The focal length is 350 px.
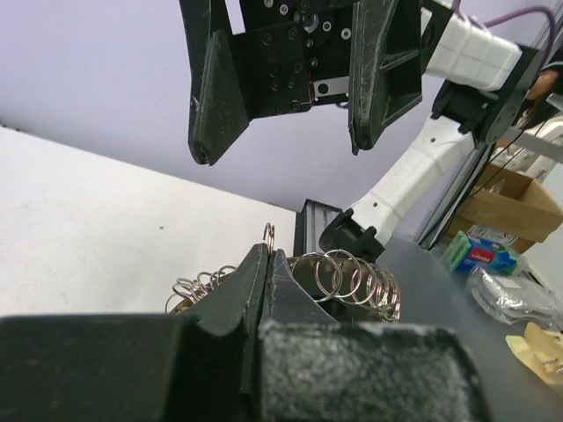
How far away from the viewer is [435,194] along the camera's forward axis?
78.9 cm

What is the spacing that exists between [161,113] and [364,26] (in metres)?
0.693

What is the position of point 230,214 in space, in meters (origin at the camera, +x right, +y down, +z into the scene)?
(-0.099, 0.000, 0.707)

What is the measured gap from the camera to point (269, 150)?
30.60 inches

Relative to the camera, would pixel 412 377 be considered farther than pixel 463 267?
No

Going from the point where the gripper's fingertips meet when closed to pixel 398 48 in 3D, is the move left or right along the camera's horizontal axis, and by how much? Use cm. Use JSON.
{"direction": "right", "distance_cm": 6.0}

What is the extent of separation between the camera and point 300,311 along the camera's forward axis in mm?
80

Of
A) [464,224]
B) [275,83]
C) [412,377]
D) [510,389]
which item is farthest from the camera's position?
[464,224]

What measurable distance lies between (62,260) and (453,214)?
76.1 cm

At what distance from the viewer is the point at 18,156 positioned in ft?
2.164

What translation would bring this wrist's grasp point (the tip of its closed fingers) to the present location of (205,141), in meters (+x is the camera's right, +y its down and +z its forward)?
(-0.028, -0.050, 0.003)

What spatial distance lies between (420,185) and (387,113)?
34.0 centimetres

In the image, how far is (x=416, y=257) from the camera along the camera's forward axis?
2.556 ft

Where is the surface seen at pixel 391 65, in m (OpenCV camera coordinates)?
(0.049, -0.066, 0.151)

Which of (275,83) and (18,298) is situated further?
(18,298)

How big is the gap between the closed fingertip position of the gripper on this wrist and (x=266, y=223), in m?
0.568

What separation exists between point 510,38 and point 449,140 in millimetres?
321

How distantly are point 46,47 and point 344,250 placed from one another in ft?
2.375

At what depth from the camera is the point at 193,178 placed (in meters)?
0.823

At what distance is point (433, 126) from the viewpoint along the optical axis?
463mm

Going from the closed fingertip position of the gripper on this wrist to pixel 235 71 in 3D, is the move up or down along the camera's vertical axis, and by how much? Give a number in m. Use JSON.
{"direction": "up", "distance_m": 0.092}

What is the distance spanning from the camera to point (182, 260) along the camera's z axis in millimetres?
557

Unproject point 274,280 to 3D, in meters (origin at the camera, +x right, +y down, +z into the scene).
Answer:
(-0.001, 0.019, 0.103)

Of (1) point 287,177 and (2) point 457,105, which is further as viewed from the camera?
(1) point 287,177

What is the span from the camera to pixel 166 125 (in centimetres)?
76.3

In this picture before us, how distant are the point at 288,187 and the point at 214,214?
0.210m

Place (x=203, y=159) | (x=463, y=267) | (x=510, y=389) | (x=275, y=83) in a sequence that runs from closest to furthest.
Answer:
(x=203, y=159) → (x=275, y=83) → (x=510, y=389) → (x=463, y=267)
